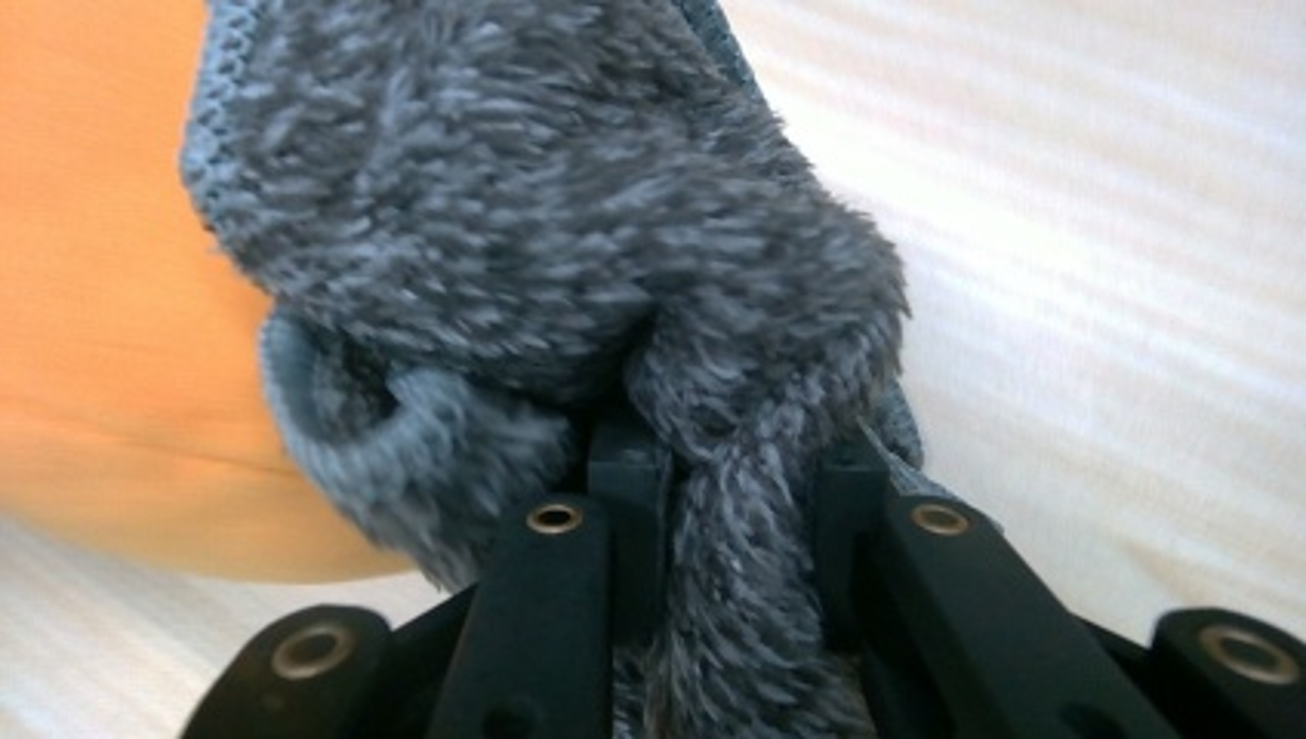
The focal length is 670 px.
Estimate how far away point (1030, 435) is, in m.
0.142
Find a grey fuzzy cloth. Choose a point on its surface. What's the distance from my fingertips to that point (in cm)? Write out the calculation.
Where the fingertips would meet: pixel (704, 408), depth: about 11.2 cm
Grey fuzzy cloth: pixel (506, 189), depth: about 7.5 cm
Ahead = object depth - fingertip depth = 7.5 - 11.2 = -3.7 cm
Right of the fingertips: about -2.5 cm
Down from the fingertips: about -2.7 cm
Straight-line distance = sqrt(ahead^2 + right^2 + down^2) = sqrt((-3.7)^2 + (-2.5)^2 + (-2.7)^2) = 5.2 cm
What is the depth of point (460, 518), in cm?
8.4
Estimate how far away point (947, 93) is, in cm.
16.3
